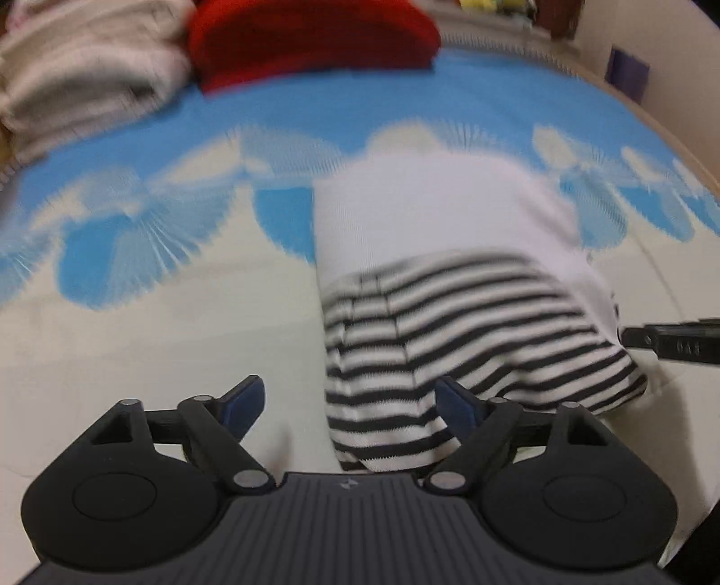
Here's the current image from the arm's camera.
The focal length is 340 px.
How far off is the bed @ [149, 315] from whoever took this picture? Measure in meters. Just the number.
0.282
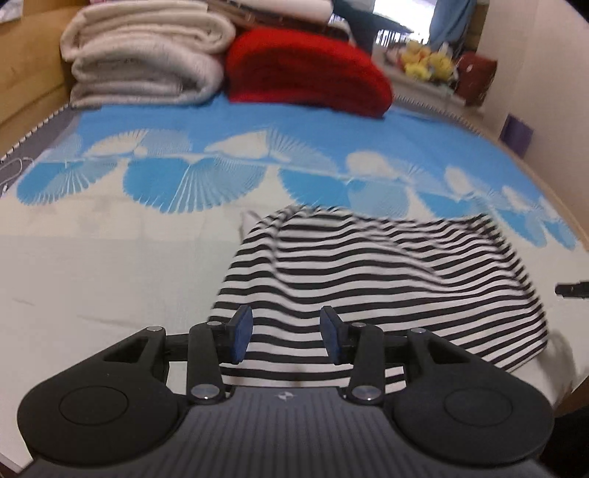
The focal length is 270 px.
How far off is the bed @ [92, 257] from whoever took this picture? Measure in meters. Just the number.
0.298
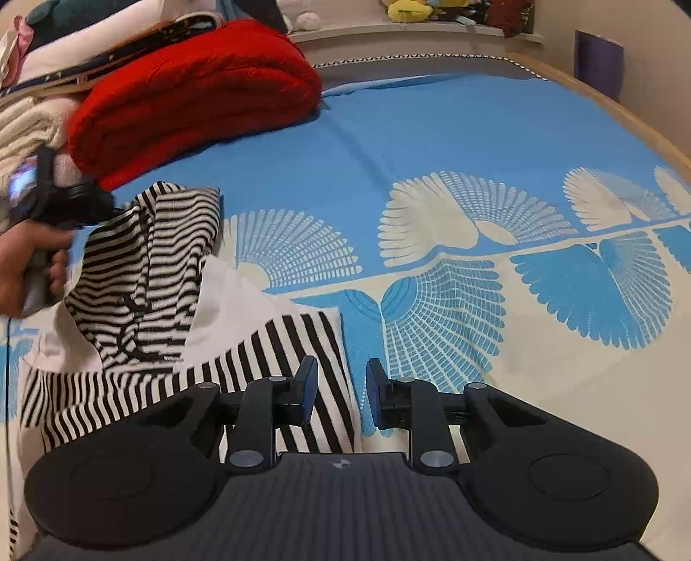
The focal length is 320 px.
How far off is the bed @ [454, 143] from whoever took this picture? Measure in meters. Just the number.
0.500
